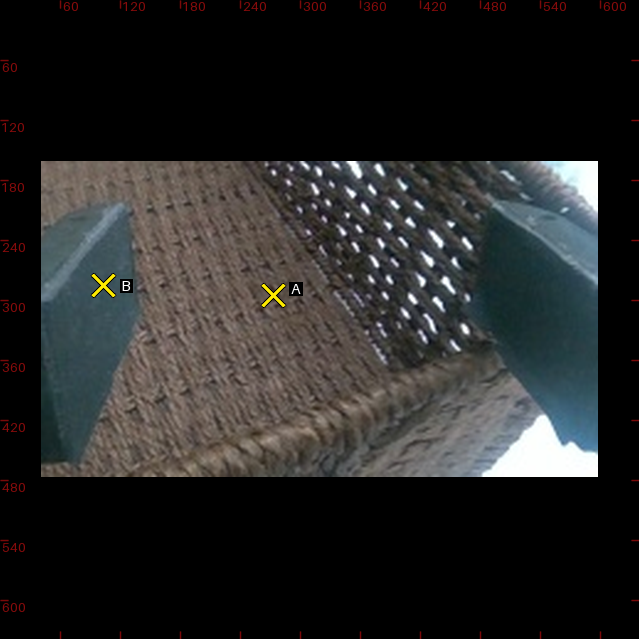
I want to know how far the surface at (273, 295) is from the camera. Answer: 0.26 m
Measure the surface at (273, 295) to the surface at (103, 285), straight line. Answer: 0.17 m
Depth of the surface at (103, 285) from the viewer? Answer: 0.09 m
